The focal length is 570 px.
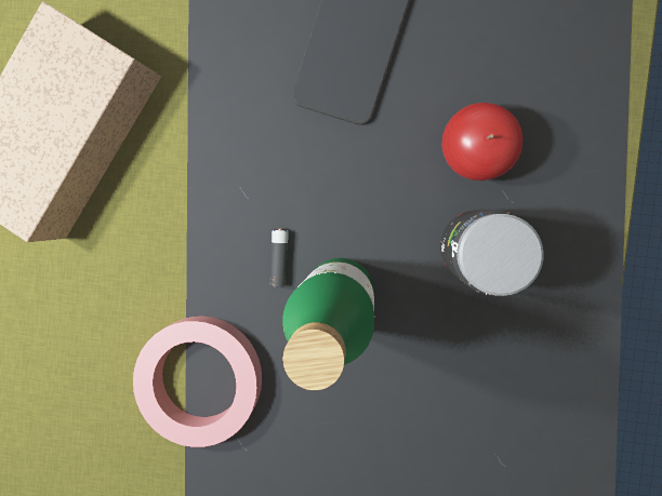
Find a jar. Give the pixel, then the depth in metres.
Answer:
(492,251), 0.400 metres

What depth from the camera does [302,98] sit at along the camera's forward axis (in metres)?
0.49

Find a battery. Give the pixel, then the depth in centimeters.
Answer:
[278,257], 49.6 centimeters

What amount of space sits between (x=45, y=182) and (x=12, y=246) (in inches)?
4.38

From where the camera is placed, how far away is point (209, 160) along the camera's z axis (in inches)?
20.04

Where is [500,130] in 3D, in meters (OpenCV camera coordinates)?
(0.129, -0.090, 0.434)

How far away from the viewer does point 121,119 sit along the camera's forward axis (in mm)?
486

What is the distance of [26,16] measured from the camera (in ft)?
1.68

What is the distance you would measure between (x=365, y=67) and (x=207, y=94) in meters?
0.14

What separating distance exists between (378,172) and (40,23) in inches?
12.08

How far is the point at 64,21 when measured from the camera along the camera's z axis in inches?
17.65

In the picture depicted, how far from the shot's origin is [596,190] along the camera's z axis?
1.596 ft

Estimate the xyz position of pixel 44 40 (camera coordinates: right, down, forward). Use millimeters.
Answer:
(-234, -170, 451)

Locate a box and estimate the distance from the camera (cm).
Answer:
(50, 128), 45.5 cm

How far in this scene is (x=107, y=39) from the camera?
509 millimetres

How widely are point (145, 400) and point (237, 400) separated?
0.274 feet

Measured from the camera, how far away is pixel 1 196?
0.46 metres
